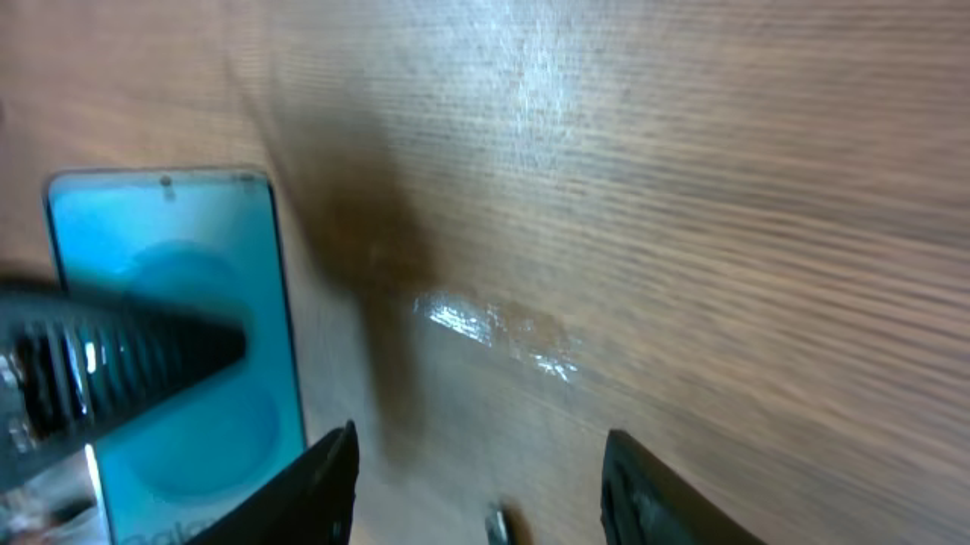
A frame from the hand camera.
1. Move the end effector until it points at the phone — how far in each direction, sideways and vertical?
Left by 0.098 m, up by 0.019 m.
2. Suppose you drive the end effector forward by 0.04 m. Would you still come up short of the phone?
Yes.
